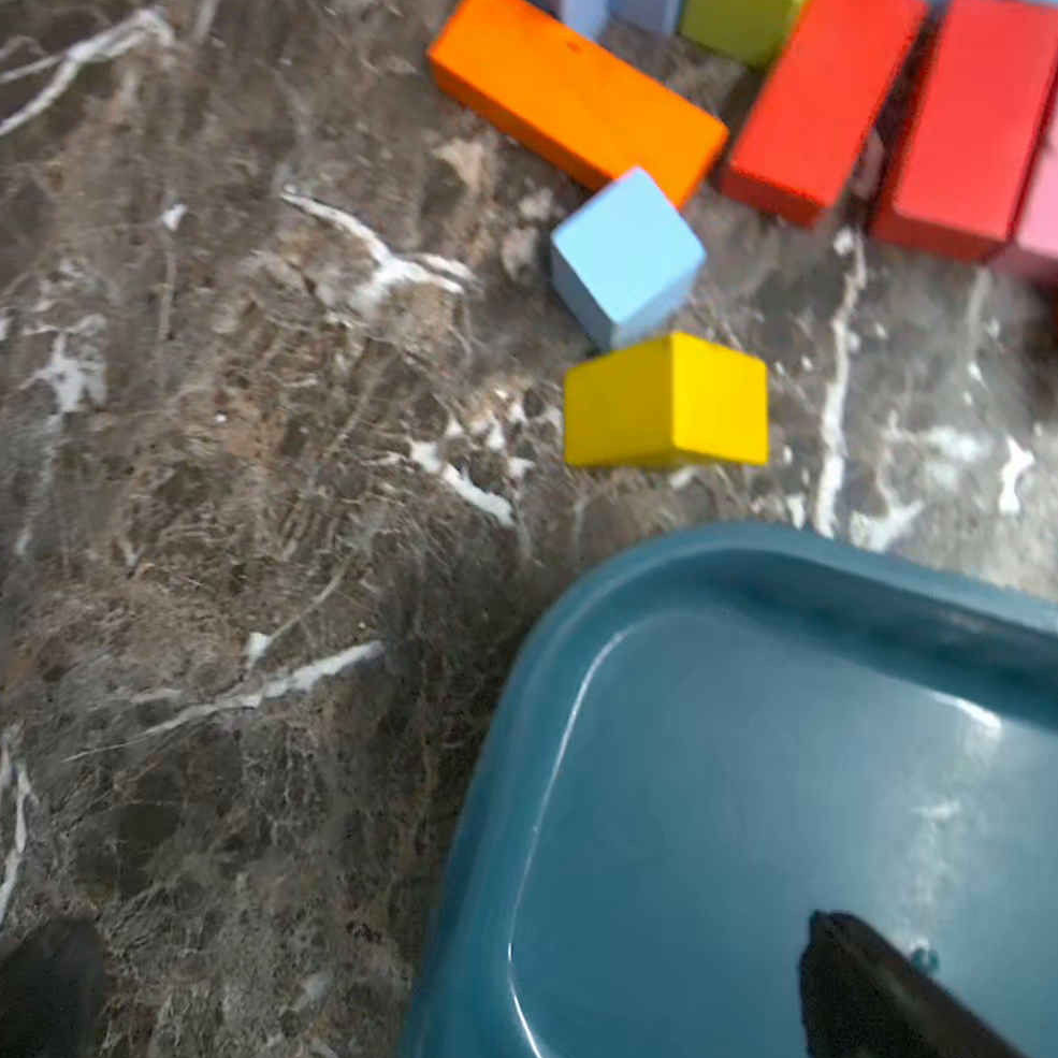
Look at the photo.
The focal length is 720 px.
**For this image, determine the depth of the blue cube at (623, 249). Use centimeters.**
Maybe 19.2 cm.

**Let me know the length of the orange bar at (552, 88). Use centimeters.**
Approximately 9.1 cm.

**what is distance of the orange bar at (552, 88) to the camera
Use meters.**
That's 0.215 m.

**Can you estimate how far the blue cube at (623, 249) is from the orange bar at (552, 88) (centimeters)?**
Around 6.1 cm, point to point.

